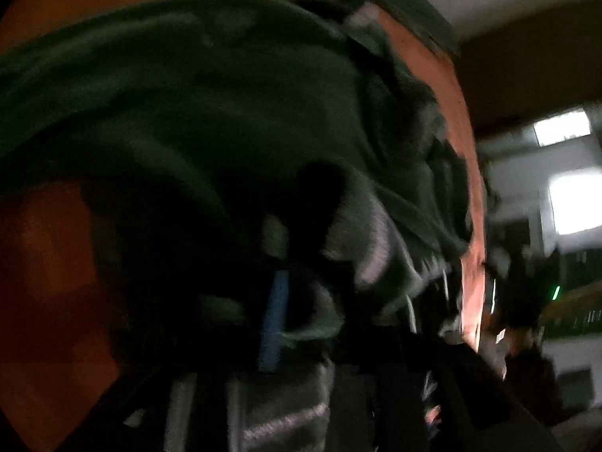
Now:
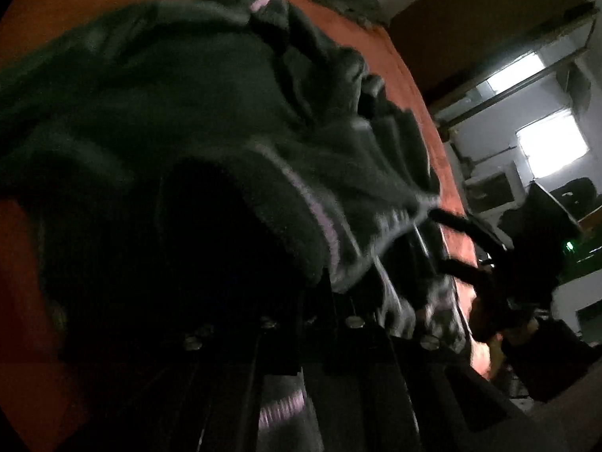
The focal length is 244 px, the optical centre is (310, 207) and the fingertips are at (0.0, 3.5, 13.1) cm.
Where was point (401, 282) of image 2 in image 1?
[422, 319]
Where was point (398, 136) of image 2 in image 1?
[450, 182]
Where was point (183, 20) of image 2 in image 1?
[281, 22]
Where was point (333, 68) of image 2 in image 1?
[411, 106]
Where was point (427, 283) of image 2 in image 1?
[440, 322]
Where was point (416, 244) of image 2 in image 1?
[441, 287]
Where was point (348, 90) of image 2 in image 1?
[420, 132]
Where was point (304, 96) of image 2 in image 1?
[382, 130]
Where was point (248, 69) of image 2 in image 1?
[336, 91]
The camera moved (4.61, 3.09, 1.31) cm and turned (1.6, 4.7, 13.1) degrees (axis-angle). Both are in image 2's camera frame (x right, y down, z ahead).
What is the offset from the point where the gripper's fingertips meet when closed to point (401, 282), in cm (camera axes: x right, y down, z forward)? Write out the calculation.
Same point in image 1: (422, 319)
Lens distortion: too large to triangulate
Depth by eye ~ 28.2 cm
Right of the camera ~ 11.5 cm
Down from the camera ~ 9.5 cm
From the fingertips = (right, down, depth) - fingertips = (11.5, 9.5, 28.2) - (0.0, 3.5, 13.1) = (11.5, 6.0, 15.1) cm
Between the fingers? no
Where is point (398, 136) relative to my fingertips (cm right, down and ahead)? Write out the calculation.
Same point in image 1: (450, 182)
Lens distortion: noticeable, but triangulation still works here
Without the rotation = (450, 182) rotated by (-1.6, -4.7, -13.1) degrees = (416, 162)
Disparity in y = 162 - 136 = 26 px
Pixels from centre = 162 - 207 = -45 px
Depth = (focal length * move down - pixels from centre * move ahead) / disparity = (244 * 3.09 - (-45) * 1.31) / 26 = (753.96 - (-58.95)) / 26 = 812.91 / 26 = 31.3 cm
Right of the camera ~ 12.2 cm
Down from the camera ~ -9.8 cm
From the fingertips = (right, down, depth) - fingertips = (12.2, -9.8, 31.3) - (0.0, 3.5, 13.1) = (12.2, -13.3, 18.2) cm
Between the fingers? no
